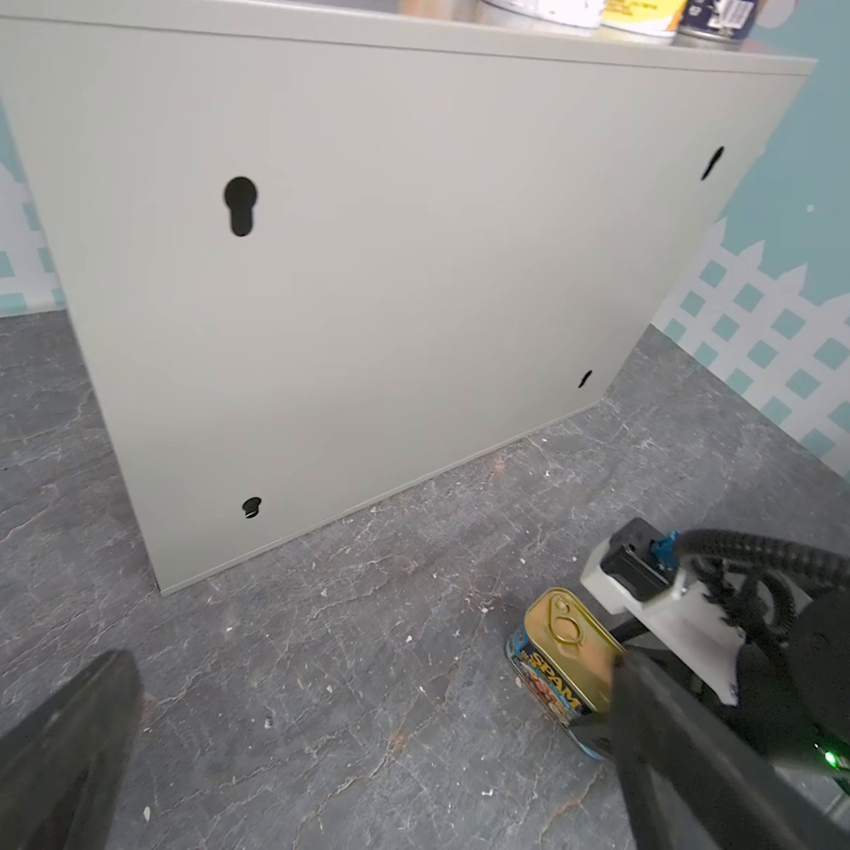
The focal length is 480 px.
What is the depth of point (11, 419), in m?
0.46
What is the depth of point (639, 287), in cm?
45.0
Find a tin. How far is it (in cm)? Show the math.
Location: (566, 650)
Edge pixels: (530, 690), (604, 628)
Span in the image = sqrt((604 - 530)**2 + (690 - 628)**2) = 97 px
True span ~ 7.0 cm
Depth = focal length * true span / span in the image = 480 * 7.0 / 97 = 34.6 cm
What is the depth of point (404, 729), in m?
0.34
